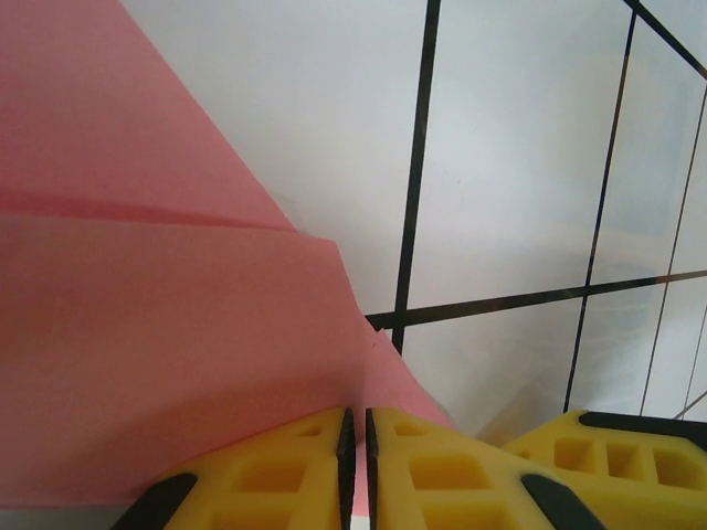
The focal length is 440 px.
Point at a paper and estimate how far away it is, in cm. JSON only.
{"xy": [106, 138], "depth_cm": 5.6}
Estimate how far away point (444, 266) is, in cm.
10.8
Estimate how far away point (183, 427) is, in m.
0.07
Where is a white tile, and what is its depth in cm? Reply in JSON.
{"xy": [664, 91], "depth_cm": 17.8}
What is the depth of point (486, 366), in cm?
12.8
